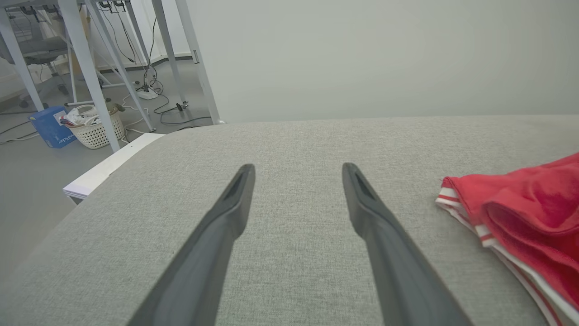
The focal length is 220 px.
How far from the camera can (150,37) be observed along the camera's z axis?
236.7 cm

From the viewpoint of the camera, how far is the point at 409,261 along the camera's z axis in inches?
2.51

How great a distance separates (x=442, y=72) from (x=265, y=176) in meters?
0.53

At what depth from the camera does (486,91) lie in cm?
53.7

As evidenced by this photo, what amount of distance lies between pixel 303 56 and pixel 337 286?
52.8 centimetres

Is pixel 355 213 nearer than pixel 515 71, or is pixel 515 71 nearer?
pixel 355 213

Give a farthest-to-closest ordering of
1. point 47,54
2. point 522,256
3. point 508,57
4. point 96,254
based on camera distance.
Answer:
point 47,54 > point 508,57 > point 96,254 > point 522,256

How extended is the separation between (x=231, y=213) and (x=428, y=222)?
20.0 centimetres

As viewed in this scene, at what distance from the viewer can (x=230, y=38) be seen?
1.841 feet

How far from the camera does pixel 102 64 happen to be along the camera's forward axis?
98.83 inches

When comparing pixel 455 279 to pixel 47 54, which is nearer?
pixel 455 279

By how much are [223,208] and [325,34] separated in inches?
21.72

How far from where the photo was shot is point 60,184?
39.14 inches

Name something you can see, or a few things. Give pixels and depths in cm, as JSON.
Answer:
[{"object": "blue box", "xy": [48, 127], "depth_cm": 119.1}, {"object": "garment", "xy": [520, 213], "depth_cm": 14.0}, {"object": "white basket", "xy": [95, 127], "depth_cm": 112.6}]

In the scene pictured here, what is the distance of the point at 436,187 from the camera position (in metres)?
0.23

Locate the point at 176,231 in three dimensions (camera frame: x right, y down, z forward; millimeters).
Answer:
(-118, 79, 227)

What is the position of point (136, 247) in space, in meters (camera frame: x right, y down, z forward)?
(-0.153, 0.093, 0.216)

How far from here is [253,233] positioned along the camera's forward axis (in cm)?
21.4
